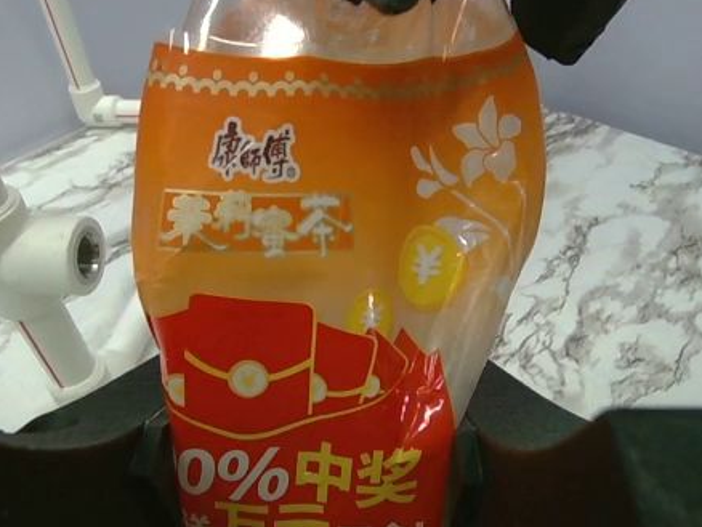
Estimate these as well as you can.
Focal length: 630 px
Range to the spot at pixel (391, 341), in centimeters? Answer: 7.3 cm.
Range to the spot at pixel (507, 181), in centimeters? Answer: 8.1 cm.
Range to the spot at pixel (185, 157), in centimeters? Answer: 6.9 cm.
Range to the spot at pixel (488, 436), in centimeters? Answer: 7.0 cm.
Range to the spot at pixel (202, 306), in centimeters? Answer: 7.1 cm.
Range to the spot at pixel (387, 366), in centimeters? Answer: 7.3 cm.
